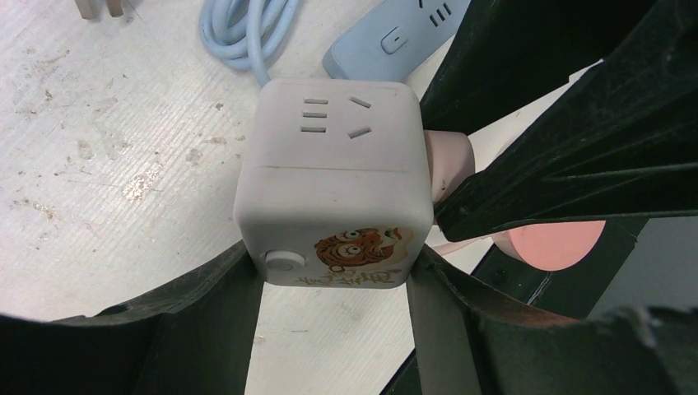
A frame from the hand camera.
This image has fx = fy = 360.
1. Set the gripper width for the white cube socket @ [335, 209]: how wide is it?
2.1 inches
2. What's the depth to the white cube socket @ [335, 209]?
3.7 inches
